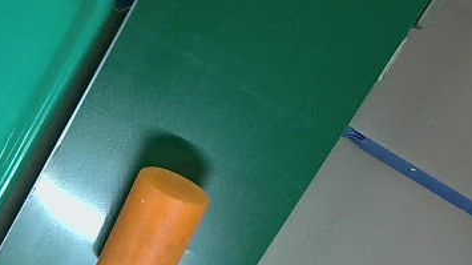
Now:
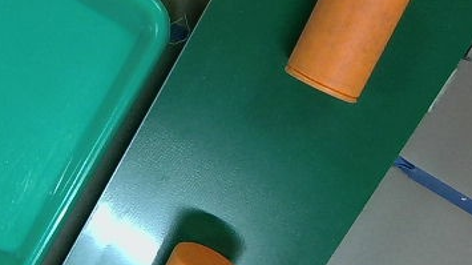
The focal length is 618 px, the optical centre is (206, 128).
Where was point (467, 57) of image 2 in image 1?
[417, 26]
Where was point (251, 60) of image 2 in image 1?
[199, 27]
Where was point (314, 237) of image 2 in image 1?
[263, 209]
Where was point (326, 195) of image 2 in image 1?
[275, 165]
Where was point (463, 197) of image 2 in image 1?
[412, 167]
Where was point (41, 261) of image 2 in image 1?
out of view
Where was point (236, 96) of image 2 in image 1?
[182, 64]
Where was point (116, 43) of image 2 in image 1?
[58, 9]
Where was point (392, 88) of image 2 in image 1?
[342, 56]
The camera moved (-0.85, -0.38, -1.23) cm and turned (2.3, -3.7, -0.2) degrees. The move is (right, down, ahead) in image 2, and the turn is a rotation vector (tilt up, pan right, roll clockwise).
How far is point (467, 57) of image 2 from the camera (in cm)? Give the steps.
Match in image 1: (417, 26)
Lens distortion: small
Without the rotation = (417, 26) rotated by (-2.3, 3.7, 0.2) degrees = (462, 50)
Parallax in y = 50 - 57 = -7 px, too small to triangulate
Depth by eye ≈ 37.4 cm
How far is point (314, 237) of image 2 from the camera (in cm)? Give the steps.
Match in image 1: (263, 209)
Lens distortion: small
Without the rotation = (263, 209) rotated by (-2.3, 3.7, 0.2) degrees = (304, 235)
Parallax in x = 304 - 314 = -10 px
Pixels from centre = 304 - 206 = 98 px
Depth = (focal length · move right - pixels from centre · move ahead) / parallax = (618 · (-0.85) - 98 · (-1.23)) / (-10) = (-525.3 - (-120.54)) / (-10) = -404.76 / (-10) = 40.5 cm
